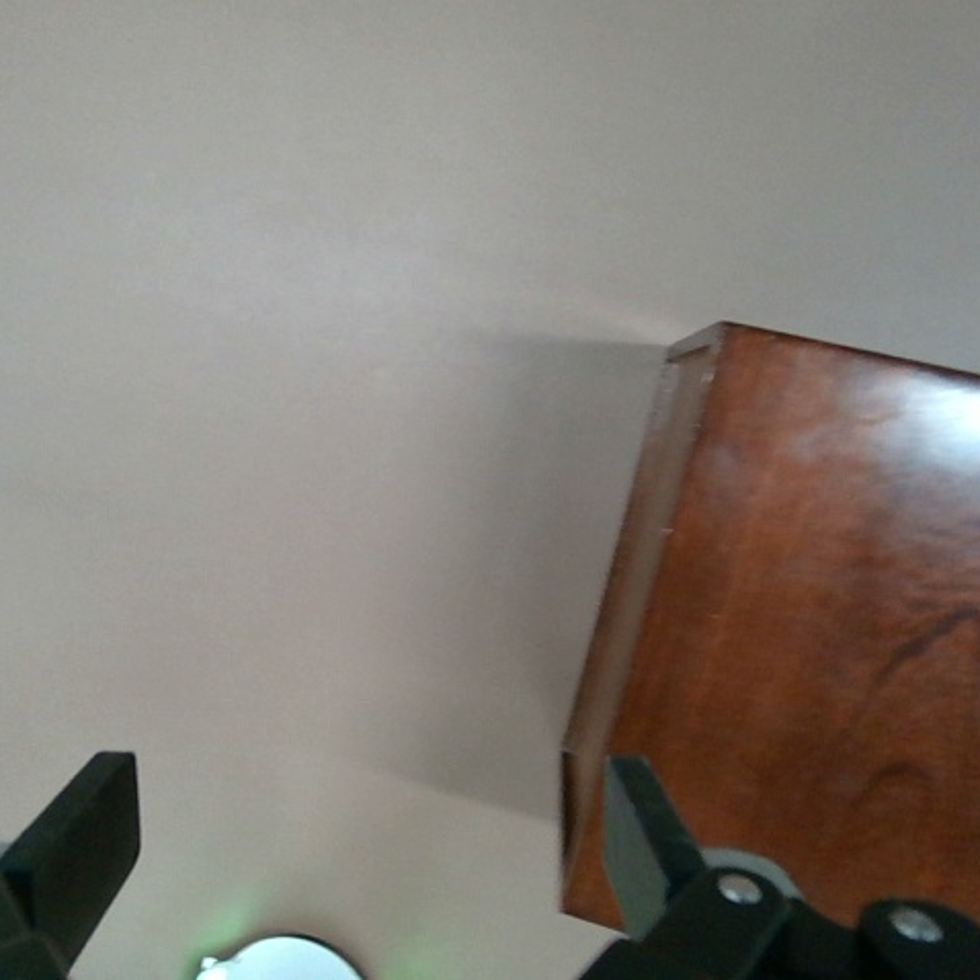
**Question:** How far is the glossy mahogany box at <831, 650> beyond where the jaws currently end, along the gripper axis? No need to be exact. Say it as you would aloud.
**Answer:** ten inches

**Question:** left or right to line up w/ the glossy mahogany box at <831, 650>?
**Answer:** right

